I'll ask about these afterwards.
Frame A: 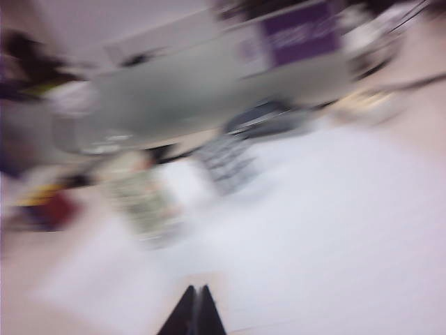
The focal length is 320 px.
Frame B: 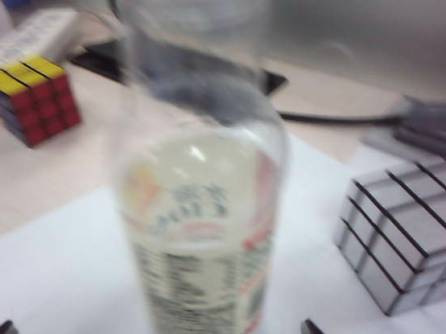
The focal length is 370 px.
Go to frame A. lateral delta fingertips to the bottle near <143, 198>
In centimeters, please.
left: 8.9 centimeters
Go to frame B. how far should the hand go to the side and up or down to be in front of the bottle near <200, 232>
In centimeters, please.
right: 1.1 centimeters and up: 0.6 centimeters
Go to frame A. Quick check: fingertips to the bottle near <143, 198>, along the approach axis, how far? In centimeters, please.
21.9 centimeters
